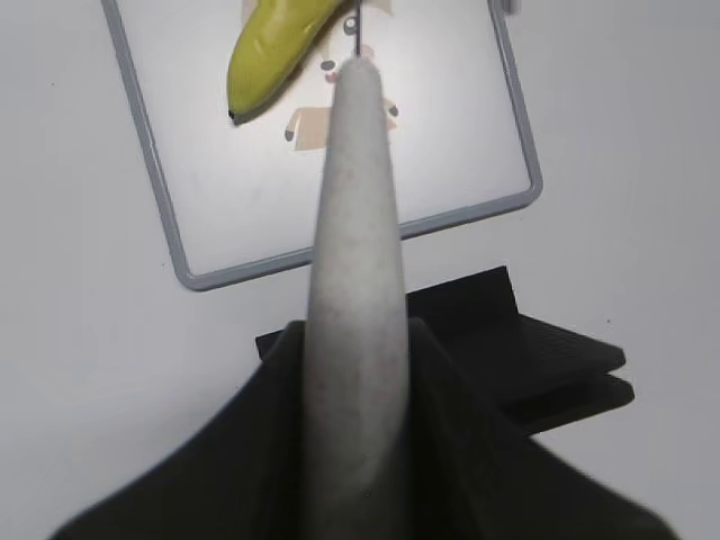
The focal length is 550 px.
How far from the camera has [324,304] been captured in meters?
0.096

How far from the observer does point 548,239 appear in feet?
1.105

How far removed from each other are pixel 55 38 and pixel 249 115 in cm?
11.4

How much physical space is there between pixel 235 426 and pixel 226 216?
0.248 meters

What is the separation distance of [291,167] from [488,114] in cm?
12.0

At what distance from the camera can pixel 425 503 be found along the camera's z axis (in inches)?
3.32

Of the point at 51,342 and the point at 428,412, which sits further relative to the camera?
the point at 51,342

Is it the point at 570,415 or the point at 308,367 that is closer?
the point at 308,367

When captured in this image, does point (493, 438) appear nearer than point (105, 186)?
Yes

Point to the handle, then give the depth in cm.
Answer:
[354, 270], 9.7 cm

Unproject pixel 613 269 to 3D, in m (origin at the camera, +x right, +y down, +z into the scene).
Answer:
(0.154, 0.013, 0.341)

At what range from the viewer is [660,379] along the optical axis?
13.63 inches

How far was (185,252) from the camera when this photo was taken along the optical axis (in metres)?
0.314

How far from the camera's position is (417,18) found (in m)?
0.322

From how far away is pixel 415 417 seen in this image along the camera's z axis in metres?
0.092

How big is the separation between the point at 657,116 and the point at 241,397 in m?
0.339

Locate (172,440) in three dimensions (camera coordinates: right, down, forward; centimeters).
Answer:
(-11.0, 11.1, 32.1)

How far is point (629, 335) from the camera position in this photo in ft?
1.128
